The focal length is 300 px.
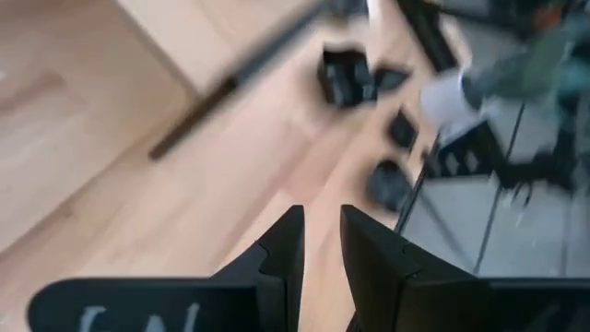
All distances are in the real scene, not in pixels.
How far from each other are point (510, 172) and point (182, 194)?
73.2 cm

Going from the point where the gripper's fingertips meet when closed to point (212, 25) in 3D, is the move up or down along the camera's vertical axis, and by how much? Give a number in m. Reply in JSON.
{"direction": "up", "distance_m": 0.100}

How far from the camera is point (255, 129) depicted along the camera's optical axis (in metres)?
0.347

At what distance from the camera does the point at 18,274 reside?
216mm

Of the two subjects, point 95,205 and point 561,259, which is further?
point 561,259

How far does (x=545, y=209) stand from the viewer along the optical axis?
10.981 ft

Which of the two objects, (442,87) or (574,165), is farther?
(574,165)

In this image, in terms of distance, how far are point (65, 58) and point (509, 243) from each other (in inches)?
131.16

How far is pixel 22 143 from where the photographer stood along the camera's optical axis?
8.88 inches

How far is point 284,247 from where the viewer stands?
2.82 inches

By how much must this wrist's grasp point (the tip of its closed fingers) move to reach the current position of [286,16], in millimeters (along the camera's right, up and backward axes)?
(-18, 121, -88)

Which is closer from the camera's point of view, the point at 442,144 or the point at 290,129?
the point at 290,129

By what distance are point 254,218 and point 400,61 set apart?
15.71 inches

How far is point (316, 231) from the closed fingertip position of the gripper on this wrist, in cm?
27.7

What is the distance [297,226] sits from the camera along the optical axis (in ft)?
0.278

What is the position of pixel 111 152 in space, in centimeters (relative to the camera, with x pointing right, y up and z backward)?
(-16.3, 1.5, -25.8)

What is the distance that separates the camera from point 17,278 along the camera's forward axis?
21.5 cm

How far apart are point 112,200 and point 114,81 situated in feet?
0.350

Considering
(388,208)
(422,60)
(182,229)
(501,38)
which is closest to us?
(182,229)

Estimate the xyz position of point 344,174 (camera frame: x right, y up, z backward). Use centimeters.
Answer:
(6.6, -0.8, -42.1)

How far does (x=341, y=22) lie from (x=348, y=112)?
0.142m

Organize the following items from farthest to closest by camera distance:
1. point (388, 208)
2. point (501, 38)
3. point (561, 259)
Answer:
point (561, 259), point (501, 38), point (388, 208)

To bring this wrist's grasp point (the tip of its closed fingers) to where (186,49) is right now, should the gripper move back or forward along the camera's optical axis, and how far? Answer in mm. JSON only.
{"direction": "forward", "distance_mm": 47}

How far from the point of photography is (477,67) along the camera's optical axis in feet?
1.671

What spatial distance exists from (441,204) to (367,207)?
6.242 feet

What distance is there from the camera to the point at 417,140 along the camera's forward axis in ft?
1.751

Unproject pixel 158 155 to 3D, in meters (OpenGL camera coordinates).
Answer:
(-0.132, 0.013, -0.281)
